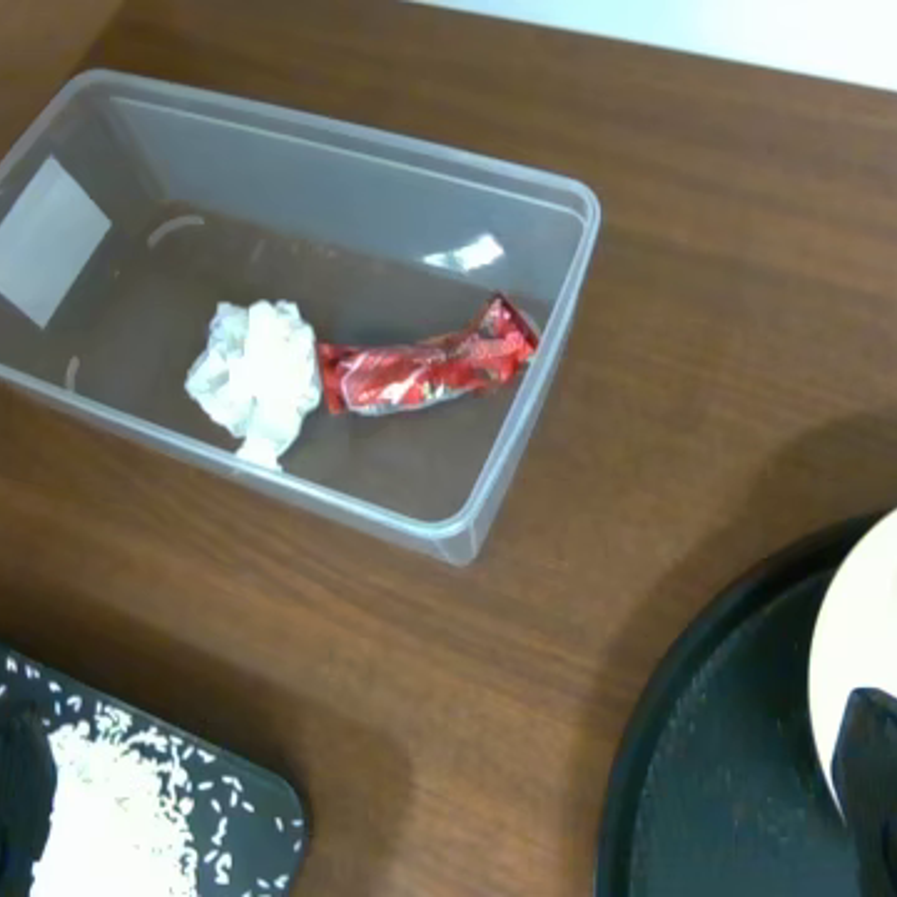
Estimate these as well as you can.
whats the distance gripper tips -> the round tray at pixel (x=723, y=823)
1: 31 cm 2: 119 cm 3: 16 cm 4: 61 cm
1
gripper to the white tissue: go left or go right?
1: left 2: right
1
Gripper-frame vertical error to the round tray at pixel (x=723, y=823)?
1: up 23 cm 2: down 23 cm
2
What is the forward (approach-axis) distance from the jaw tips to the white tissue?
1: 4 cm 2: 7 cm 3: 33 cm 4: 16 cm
3
